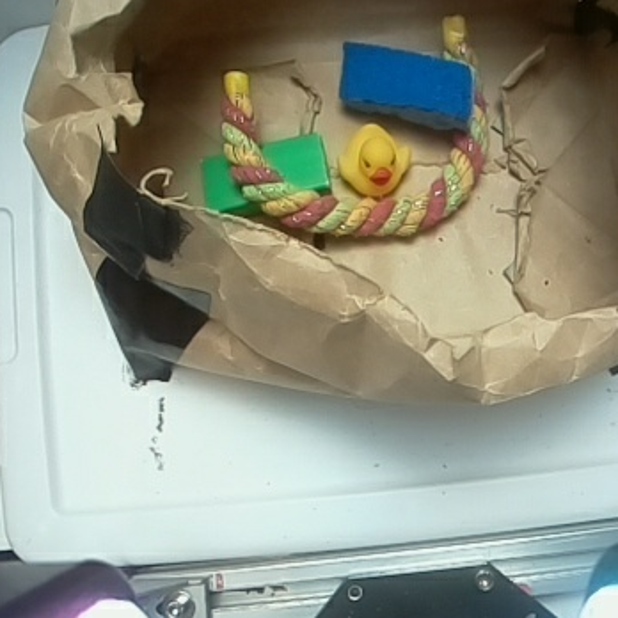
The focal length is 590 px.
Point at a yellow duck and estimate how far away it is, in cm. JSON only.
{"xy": [370, 164], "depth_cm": 28.0}
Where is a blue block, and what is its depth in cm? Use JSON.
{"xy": [425, 89], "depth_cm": 27.8}
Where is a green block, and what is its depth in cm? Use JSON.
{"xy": [299, 158], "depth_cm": 28.4}
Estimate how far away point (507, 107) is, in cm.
29.7
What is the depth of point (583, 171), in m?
0.298
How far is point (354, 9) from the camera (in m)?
0.299
